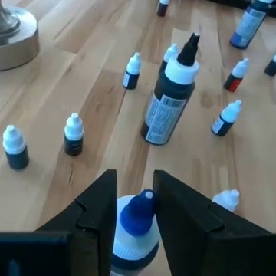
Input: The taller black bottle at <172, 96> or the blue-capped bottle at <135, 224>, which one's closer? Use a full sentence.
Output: Measured from the camera, the closer of the blue-capped bottle at <135, 224> and the taller black bottle at <172, 96> is the blue-capped bottle.
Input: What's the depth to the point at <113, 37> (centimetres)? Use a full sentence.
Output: The range from the camera to the point at <113, 37> is 42.6 cm.
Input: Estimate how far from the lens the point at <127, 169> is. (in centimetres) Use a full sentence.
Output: Relative to the camera, the point at <127, 169> sits at a depth of 25.5 cm.
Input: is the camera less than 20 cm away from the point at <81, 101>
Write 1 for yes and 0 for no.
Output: 0
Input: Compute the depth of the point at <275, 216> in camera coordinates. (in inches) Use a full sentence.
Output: Seen from the camera, the point at <275, 216> lies at a depth of 10.1 in.
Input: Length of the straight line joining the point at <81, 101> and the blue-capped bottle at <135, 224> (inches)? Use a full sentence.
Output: The distance from the point at <81, 101> to the blue-capped bottle at <135, 224> is 9.0 in.
